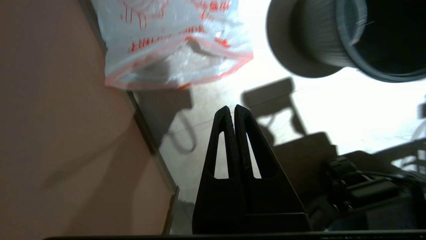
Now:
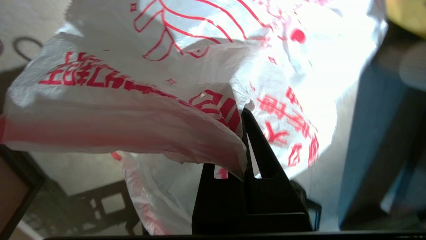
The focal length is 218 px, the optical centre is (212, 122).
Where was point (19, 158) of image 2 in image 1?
[161, 167]
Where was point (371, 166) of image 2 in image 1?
out of view
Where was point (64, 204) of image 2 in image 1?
[187, 215]
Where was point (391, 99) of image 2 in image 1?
out of view
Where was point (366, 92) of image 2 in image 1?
out of view
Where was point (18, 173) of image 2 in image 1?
[162, 180]
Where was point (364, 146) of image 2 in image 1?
out of view
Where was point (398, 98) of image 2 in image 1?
out of view
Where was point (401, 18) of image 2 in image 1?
out of view
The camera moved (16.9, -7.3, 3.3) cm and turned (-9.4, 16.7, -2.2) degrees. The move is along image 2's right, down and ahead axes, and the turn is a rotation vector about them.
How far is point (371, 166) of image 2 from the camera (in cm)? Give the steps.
Same point in image 1: out of view, so can't triangulate
Depth: about 104.1 cm
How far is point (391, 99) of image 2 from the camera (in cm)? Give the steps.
Same point in image 1: out of view, so can't triangulate
Depth: about 88.3 cm
